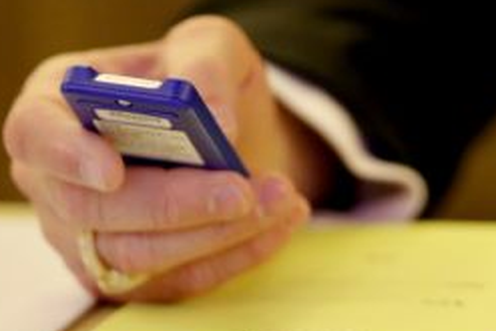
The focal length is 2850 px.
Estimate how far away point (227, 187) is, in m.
1.010
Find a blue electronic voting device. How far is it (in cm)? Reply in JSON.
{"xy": [149, 119], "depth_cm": 98.0}
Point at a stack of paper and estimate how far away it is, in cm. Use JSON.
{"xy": [376, 293], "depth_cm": 102.9}
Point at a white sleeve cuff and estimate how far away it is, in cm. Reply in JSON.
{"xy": [352, 151], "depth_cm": 120.3}
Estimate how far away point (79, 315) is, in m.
1.040
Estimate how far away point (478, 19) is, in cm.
143.6
